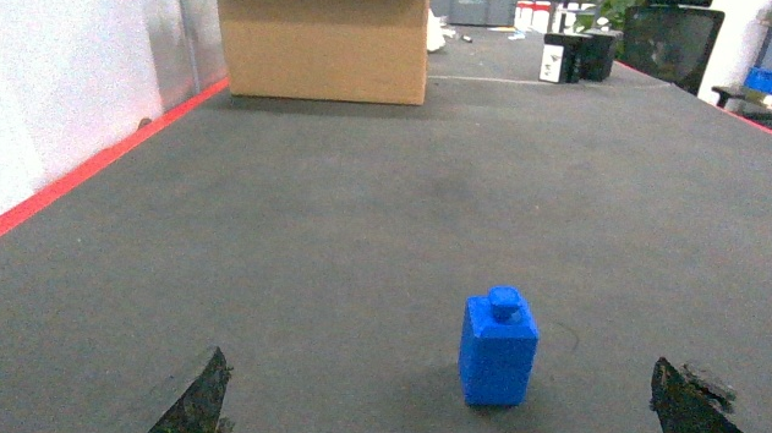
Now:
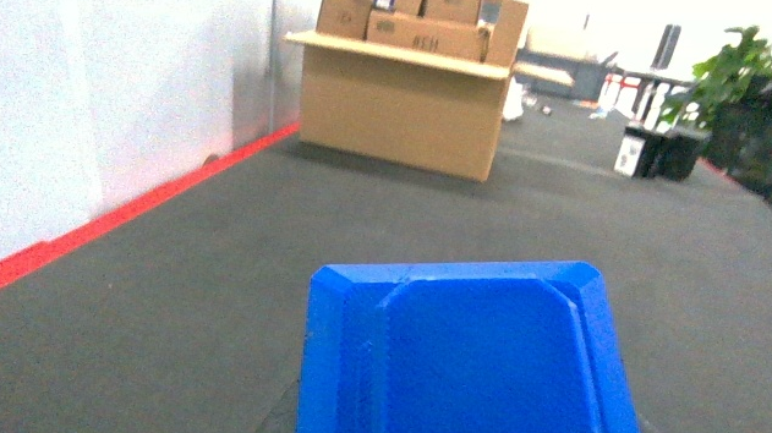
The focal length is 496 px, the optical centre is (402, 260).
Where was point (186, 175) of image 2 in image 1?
[123, 141]
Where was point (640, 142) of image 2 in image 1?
[560, 49]
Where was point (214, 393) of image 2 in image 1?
[212, 304]
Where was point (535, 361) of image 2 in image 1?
moved
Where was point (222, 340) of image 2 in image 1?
[206, 264]
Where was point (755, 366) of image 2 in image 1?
[688, 209]
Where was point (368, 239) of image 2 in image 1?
[322, 165]
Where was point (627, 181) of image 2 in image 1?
[553, 87]
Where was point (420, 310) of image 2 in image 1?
moved
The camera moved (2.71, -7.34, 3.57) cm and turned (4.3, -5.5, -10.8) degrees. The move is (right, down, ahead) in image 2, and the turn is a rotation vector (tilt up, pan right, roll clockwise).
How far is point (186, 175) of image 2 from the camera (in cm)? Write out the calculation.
In image 1: (123, 141)
Lens distortion: small
Without the rotation = (123, 141) rotated by (-4.3, 5.5, 10.8) degrees = (208, 141)
Parallax in y = 141 - 175 = -34 px
Pixels from centre = 141 - 260 = -119 px
Depth = (focal length × move down - pixels from centre × move ahead) / parallax = (496 × (-7.34) - (-119) × 3.57) / (-34) = (-3640.64 - (-424.83)) / (-34) = -3215.81 / (-34) = 94.6 cm
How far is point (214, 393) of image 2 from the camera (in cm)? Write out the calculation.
In image 1: (212, 304)
Lens distortion: small
Without the rotation = (212, 304) rotated by (-4.3, 5.5, 10.8) degrees = (255, 308)
Parallax in y = 308 - 393 = -85 px
Pixels from centre = 308 - 260 = 48 px
Depth = (focal length × move down - pixels from centre × move ahead) / parallax = (496 × (-7.34) - 48 × 3.57) / (-85) = (-3640.64 - 171.36) / (-85) = -3812 / (-85) = 44.8 cm
